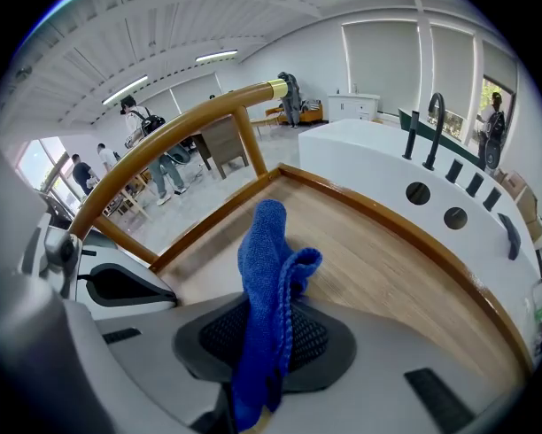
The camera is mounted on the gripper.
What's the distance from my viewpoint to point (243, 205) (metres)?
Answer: Somewhere near 0.193 metres.
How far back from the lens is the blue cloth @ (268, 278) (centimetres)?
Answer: 8.8 centimetres from the camera.
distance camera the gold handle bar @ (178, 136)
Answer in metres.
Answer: Looks like 0.122 metres.
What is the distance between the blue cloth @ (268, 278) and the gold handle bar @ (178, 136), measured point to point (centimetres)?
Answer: Around 17.2 centimetres.
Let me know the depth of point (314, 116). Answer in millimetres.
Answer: The depth is 2926 millimetres.
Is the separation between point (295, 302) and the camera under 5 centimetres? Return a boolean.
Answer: False
